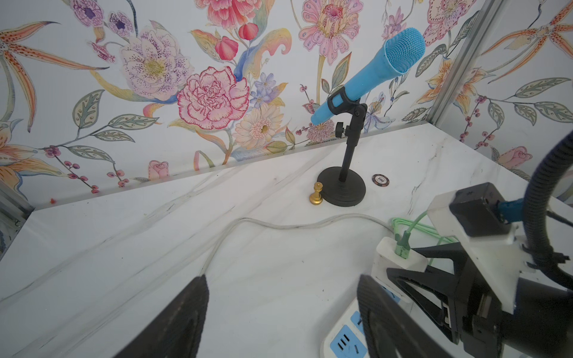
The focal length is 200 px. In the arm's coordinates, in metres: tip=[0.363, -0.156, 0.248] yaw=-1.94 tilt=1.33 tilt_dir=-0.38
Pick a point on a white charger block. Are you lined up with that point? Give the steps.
White charger block: at (386, 260)
Going straight down, the gripper lands: below the picture
Offset right in the picture ≈ 0.132 m
Offset up in the picture ≈ 0.084 m
Picture right, in the arm's axes = (cos(yaw), sin(yaw)) = (cos(-1.94), sin(-1.94)) = (-0.361, -0.933)
Picture up, in the arm's axes = (-sin(yaw), cos(yaw)) = (0.933, -0.361)
Move = offset right × picture right + offset up × picture up = 0.132 × (-0.361, -0.933) + 0.084 × (0.933, -0.361) = (0.031, -0.153) m
Target = tip + move = (0.363, -0.156) + (0.031, -0.153) = (0.394, -0.309) m
Length of the move = √(0.031² + (-0.153)²) = 0.156 m
Lined up (within 0.02 m)? 0.156 ≥ 0.02, so no
